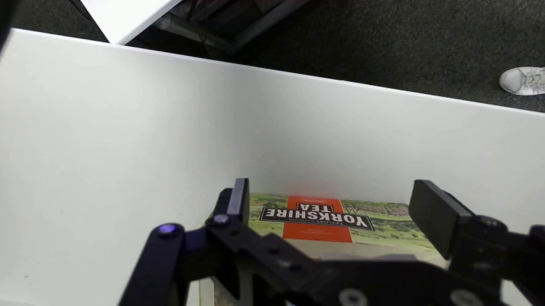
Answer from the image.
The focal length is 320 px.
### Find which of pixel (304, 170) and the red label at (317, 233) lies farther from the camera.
pixel (304, 170)

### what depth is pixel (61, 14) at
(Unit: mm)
1314

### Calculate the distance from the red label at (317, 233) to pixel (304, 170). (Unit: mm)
114

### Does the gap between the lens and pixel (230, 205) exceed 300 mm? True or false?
false

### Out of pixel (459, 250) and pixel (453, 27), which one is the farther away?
pixel (453, 27)

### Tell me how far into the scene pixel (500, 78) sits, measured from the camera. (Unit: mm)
1235

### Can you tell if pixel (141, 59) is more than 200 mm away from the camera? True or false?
true

